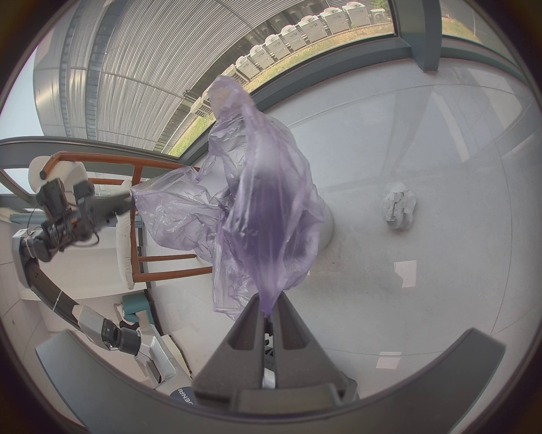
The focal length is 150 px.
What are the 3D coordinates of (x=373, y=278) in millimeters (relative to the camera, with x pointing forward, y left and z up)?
(306, -257, -153)

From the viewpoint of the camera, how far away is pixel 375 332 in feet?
0.910

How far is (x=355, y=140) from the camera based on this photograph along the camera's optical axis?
340 mm

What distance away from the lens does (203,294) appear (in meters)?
0.808

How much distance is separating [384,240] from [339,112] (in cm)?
38.2

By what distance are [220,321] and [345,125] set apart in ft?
3.438

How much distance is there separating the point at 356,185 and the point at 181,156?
42.48 inches

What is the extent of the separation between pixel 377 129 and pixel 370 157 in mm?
84

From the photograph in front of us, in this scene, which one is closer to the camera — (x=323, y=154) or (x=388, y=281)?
(x=388, y=281)

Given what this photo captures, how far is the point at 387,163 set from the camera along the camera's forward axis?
295 millimetres

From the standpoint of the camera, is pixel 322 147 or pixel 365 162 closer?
pixel 365 162

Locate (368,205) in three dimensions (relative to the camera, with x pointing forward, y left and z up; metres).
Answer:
(0.326, -0.245, 0.031)

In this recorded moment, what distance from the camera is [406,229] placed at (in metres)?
0.269

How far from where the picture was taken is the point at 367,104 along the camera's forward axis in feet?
1.016

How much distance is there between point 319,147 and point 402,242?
34.3 cm

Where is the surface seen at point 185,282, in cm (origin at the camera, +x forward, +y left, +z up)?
(96.7, 64.9, -49.1)

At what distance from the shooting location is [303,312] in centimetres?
41.5

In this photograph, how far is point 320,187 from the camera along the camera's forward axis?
0.404 metres

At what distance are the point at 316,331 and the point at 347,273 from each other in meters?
0.229

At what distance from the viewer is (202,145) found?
728 millimetres
